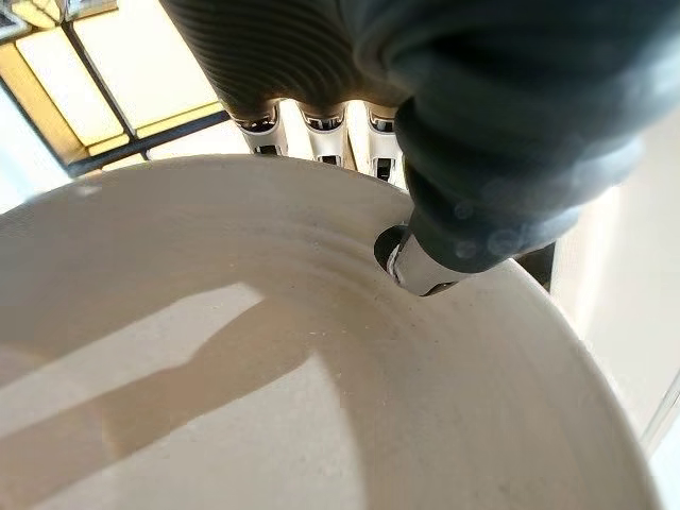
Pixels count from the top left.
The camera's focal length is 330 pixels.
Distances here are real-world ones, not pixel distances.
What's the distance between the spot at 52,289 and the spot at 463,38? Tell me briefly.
Best guess: 19 cm.
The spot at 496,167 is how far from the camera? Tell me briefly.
7 cm or so.
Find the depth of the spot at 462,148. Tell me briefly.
7 cm or so.
